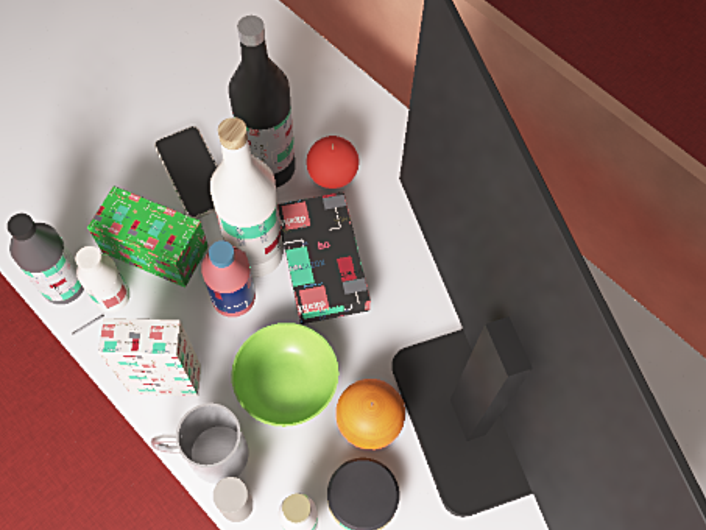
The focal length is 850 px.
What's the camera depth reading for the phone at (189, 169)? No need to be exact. About 120 centimeters
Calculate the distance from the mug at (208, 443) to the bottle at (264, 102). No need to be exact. About 42 centimeters
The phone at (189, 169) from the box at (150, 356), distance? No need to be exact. About 36 centimeters
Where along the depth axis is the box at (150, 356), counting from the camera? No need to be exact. About 92 centimeters
